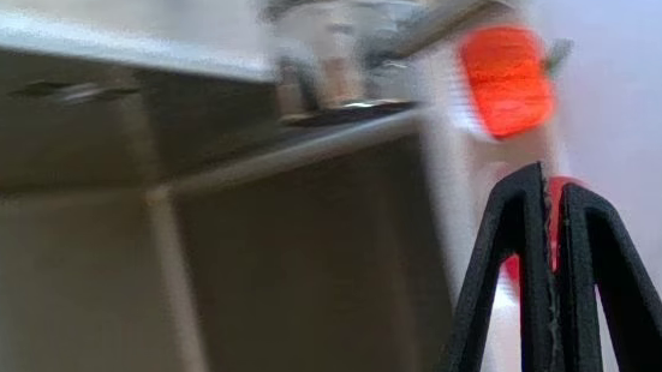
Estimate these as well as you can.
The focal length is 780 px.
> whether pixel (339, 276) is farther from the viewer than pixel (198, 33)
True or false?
True.
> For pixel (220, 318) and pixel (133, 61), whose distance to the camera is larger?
Pixel (220, 318).
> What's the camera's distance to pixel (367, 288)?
52.2 cm.
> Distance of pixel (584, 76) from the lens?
57.7 cm.
